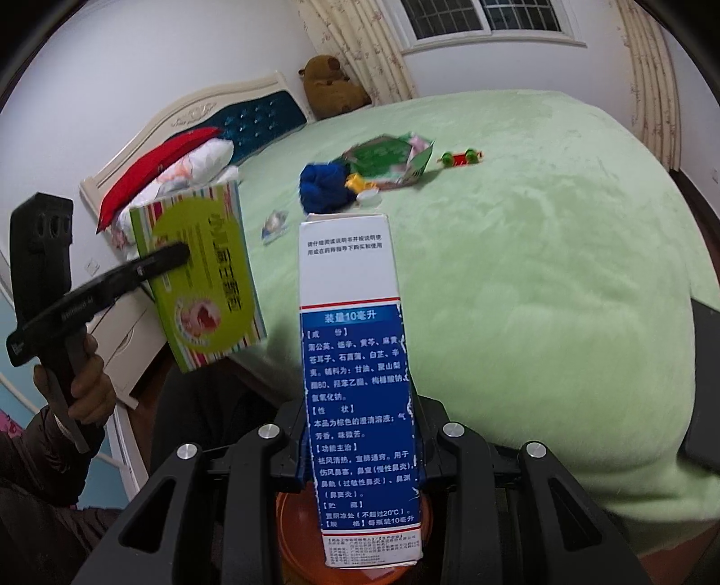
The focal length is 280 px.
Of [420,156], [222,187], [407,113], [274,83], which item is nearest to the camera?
[222,187]

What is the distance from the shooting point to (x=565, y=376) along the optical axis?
0.128 meters

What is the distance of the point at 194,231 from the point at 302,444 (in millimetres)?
135

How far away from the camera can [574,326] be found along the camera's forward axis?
5.67 inches

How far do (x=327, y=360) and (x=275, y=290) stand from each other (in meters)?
0.244

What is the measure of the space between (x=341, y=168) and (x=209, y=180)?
1.017m

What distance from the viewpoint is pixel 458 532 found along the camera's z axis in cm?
4.5

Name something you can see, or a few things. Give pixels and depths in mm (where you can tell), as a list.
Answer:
- orange bin (293,540)
- white nightstand (126,341): 1050 mm
- white cap (369,196): 355 mm
- brown plush bear (330,88): 1833 mm

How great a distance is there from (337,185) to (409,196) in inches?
3.95

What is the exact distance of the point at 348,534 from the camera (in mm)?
66

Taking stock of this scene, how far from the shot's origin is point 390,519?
6.7cm

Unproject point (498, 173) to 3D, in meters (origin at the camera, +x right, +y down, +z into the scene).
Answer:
(0.187, -0.193, 0.315)

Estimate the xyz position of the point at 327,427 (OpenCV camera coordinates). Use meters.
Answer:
(-0.010, 0.032, 0.074)

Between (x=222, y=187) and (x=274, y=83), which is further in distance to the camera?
(x=274, y=83)

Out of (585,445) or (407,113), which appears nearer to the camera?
(585,445)

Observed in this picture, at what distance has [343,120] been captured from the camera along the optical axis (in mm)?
1439

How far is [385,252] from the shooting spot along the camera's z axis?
8.7cm

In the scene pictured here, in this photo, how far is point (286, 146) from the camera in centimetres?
134.7
